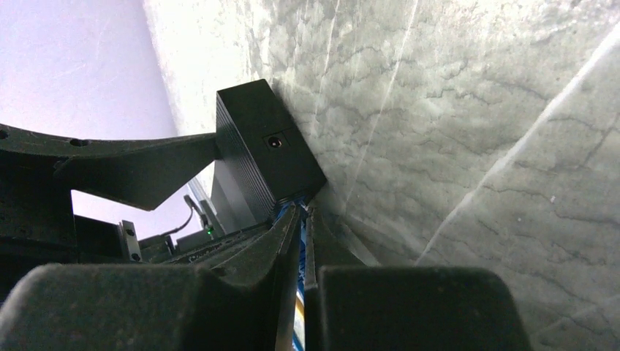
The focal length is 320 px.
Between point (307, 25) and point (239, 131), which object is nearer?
point (307, 25)

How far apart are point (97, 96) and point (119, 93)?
0.037 m

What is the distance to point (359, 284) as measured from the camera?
0.032 meters

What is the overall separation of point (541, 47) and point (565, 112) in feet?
0.044

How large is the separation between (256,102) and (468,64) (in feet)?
0.362

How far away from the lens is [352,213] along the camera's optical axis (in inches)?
5.56

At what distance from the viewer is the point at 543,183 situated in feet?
0.221

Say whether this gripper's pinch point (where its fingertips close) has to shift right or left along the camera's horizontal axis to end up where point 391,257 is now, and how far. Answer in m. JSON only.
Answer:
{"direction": "right", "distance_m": 0.036}

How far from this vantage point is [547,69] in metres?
0.061

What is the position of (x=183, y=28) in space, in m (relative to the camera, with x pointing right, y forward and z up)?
(-0.139, 0.329, 0.152)

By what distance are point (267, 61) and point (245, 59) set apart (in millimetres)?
36

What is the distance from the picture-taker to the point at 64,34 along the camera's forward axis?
1.755 ft

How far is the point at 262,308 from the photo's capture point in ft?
0.156

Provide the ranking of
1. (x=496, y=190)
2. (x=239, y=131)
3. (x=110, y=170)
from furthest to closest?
(x=110, y=170)
(x=239, y=131)
(x=496, y=190)

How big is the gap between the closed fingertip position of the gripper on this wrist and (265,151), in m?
0.035

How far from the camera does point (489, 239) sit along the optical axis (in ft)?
0.273

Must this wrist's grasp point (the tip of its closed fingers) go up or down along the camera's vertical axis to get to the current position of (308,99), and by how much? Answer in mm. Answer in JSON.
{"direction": "up", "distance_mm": 53}

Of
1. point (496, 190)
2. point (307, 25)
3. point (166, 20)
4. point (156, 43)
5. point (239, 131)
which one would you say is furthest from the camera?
point (156, 43)

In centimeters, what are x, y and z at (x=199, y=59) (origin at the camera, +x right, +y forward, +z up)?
(-11.2, 30.4, 11.0)

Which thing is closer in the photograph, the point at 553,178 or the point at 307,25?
the point at 553,178

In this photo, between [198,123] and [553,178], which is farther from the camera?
[198,123]

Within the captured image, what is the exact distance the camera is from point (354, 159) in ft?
0.418

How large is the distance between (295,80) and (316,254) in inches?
3.63

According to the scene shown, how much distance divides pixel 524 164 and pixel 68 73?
71.0 cm

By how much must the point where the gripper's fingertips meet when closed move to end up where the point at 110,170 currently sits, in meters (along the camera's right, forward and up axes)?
(-0.113, 0.034, 0.021)

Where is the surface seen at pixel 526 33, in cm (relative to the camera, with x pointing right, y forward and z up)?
(4.2, 6.2, 2.8)

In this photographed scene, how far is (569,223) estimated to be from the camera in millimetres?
65
